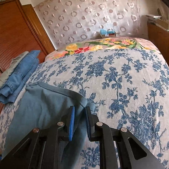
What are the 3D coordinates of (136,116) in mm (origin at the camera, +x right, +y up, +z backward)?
(85, -49, -103)

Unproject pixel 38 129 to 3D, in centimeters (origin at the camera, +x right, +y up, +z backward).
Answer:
(-4.6, -4.5, -6.2)

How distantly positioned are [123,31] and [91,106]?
1.85m

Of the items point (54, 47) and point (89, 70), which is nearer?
point (89, 70)

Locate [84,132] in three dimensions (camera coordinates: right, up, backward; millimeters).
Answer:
(0, -72, -105)

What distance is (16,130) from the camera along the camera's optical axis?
120 mm

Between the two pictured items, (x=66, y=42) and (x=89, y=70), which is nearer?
(x=89, y=70)

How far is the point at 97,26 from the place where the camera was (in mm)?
1402

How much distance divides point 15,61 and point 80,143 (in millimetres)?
400

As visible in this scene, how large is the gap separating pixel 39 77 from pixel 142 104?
321 mm

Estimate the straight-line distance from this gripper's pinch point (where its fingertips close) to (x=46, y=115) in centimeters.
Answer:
7.2

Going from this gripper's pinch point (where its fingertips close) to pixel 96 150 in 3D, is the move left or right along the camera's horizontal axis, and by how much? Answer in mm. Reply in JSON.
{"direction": "right", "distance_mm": 26}

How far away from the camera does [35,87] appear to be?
0.20 meters

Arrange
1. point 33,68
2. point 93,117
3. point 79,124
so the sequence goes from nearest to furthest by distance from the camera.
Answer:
point 93,117
point 79,124
point 33,68

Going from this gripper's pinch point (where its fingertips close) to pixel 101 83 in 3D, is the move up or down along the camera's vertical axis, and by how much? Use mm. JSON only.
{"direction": "up", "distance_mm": 48}

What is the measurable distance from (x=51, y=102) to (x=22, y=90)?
20.7cm

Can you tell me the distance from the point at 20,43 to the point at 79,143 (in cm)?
112.9

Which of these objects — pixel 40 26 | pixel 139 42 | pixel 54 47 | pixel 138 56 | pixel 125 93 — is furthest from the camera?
pixel 54 47

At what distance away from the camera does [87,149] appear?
0.09 m

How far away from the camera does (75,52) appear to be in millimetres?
954

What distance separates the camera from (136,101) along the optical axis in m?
0.12

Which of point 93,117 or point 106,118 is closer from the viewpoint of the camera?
point 93,117

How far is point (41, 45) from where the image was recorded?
1005 millimetres

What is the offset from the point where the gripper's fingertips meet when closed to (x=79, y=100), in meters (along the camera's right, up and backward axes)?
(-0.001, 0.017, -0.012)

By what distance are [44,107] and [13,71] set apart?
0.24 meters

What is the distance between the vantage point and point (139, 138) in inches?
3.08

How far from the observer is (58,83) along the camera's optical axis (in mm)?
212
